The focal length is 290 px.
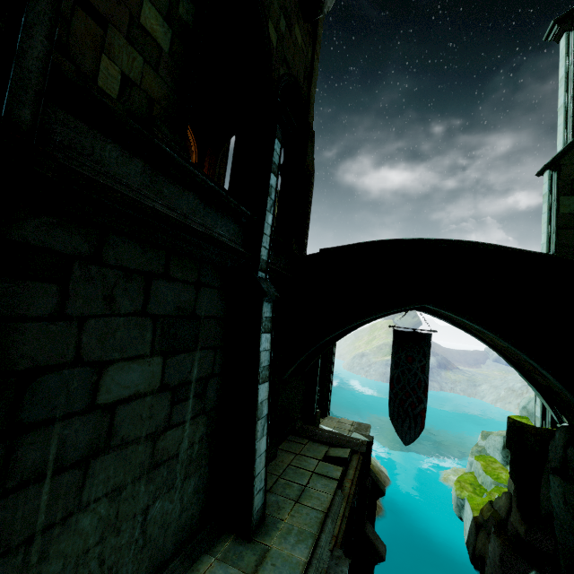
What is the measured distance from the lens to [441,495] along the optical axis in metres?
19.9

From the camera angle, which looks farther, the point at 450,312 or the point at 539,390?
the point at 539,390

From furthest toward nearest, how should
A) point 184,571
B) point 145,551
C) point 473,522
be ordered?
1. point 473,522
2. point 184,571
3. point 145,551

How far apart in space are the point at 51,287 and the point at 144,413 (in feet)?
7.67

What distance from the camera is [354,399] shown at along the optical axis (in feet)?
168

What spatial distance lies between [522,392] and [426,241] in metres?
48.2

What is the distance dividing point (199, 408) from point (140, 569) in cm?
242

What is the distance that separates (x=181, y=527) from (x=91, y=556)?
202 cm

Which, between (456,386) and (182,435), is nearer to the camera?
(182,435)

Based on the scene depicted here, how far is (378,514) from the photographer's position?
16469mm

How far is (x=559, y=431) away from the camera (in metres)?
6.86

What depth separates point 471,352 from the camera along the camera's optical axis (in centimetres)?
7838

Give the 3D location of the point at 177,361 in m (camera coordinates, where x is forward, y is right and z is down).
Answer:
(4.94, -1.89, 1.29)

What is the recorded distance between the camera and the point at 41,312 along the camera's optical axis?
301cm

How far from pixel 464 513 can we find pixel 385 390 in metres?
39.7

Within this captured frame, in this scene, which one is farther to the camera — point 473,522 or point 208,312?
point 473,522

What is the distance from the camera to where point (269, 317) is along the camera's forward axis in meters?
6.95

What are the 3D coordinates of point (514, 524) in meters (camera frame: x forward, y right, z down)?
(10.52, 8.33, 8.69)

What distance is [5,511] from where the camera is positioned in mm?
2842

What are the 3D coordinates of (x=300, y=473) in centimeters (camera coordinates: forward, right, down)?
(866, 42, 565)

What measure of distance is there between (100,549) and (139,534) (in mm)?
727

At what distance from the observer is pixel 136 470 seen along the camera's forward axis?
4305 millimetres

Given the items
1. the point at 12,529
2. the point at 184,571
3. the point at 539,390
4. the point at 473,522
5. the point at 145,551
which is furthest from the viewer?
the point at 473,522
